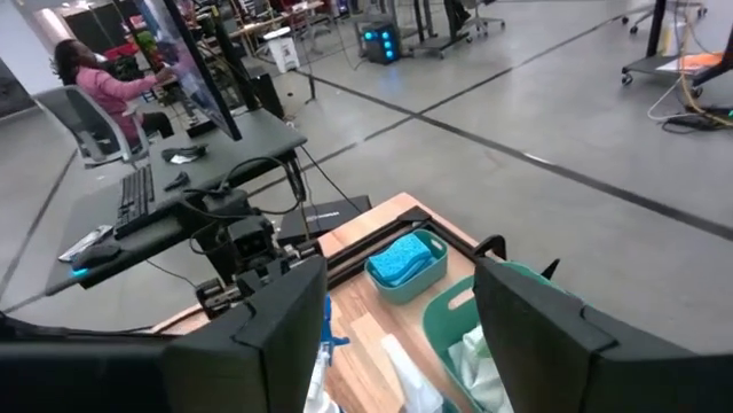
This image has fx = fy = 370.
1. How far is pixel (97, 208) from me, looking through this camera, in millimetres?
1233mm
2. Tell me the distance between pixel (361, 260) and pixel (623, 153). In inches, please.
87.7in
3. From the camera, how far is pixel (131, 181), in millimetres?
1321mm
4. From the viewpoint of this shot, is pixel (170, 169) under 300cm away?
yes
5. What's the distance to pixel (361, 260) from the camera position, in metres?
0.812m
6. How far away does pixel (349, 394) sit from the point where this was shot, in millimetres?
591mm
